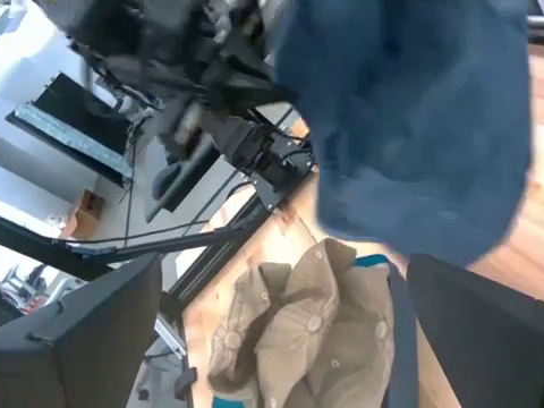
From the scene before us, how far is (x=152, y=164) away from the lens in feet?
4.22

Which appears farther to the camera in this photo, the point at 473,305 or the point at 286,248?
the point at 286,248

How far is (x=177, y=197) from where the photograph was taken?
1.06 meters

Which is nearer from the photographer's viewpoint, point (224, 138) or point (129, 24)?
point (129, 24)

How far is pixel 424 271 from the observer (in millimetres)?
100

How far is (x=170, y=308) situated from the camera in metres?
0.78

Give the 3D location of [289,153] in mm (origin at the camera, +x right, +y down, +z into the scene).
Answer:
(33, -97, 711)

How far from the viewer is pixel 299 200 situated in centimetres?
68.5

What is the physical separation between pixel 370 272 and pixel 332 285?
0.147ft

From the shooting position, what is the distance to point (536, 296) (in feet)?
1.13

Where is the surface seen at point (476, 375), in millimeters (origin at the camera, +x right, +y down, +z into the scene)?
(45, 38, 81)

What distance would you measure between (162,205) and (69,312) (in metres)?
1.03

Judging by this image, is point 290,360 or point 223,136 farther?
point 223,136

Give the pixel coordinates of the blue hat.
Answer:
[421,125]

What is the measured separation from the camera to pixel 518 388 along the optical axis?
0.07 metres

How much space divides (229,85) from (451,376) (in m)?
0.30

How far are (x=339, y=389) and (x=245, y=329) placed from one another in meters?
0.10

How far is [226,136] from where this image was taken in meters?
0.64
